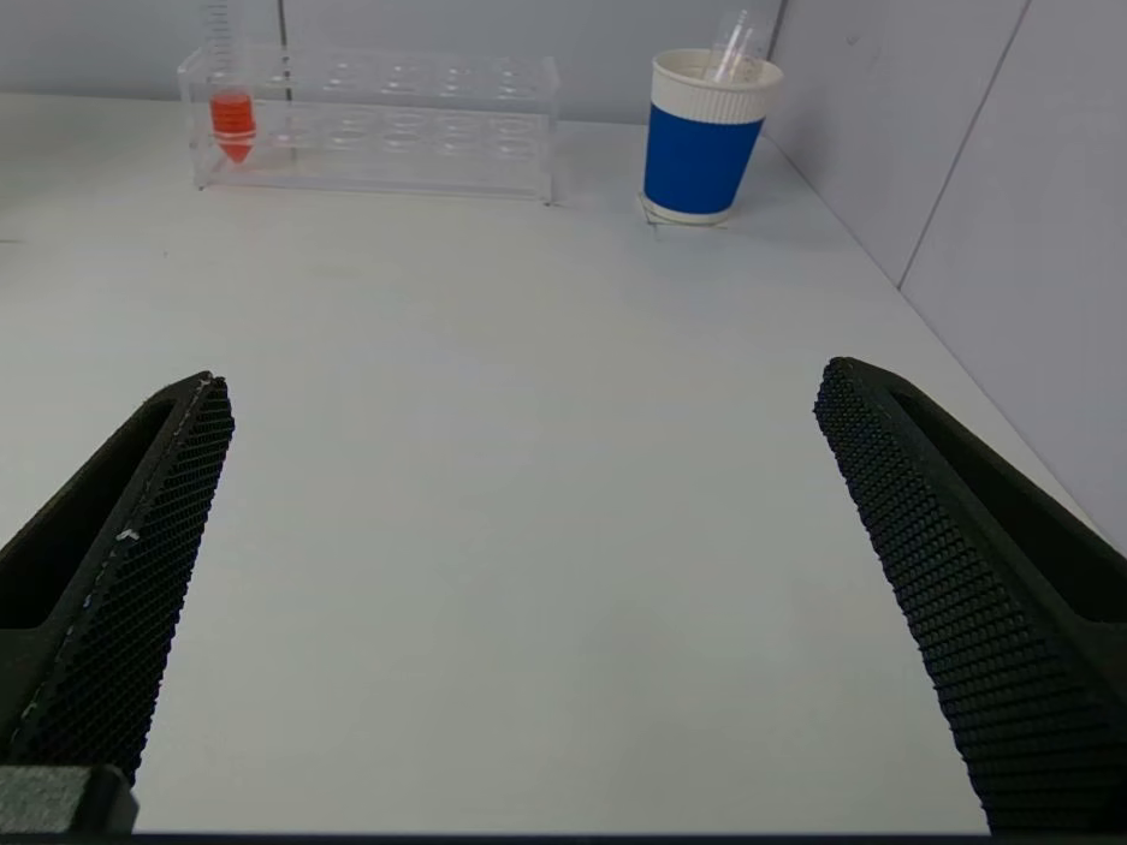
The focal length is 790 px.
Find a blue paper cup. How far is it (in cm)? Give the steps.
Pixel: (706, 115)
Opposite edges: (705, 224), (717, 84)
Size in pixels = √((717 - 705)² + (224 - 84)²) = 141 px
Real size ≈ 8.7 cm
Depth = focal length × real size / size in pixels = 790 × 8.7 / 141 = 48.7 cm
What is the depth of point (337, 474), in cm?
30.9
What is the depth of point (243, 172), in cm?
52.0
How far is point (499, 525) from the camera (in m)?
0.29
